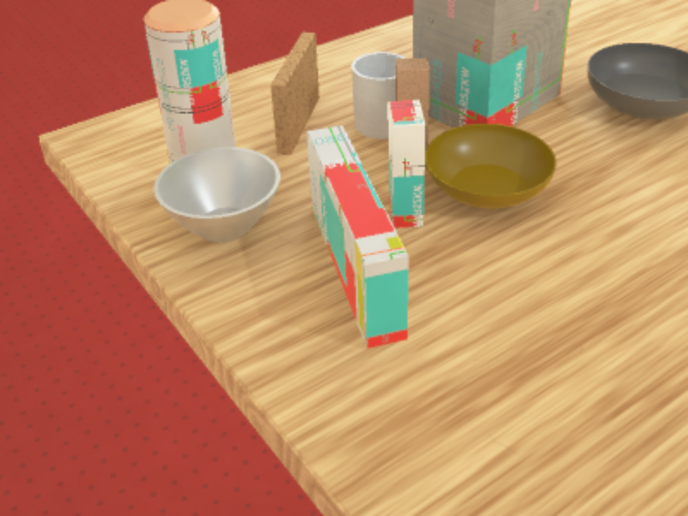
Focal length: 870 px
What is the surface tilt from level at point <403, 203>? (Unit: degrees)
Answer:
90
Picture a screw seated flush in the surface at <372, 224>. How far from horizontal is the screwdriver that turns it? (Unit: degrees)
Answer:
90
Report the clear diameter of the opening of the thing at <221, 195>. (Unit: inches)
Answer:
3.2
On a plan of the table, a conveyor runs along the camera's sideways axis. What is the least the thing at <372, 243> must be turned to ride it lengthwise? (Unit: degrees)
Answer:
75
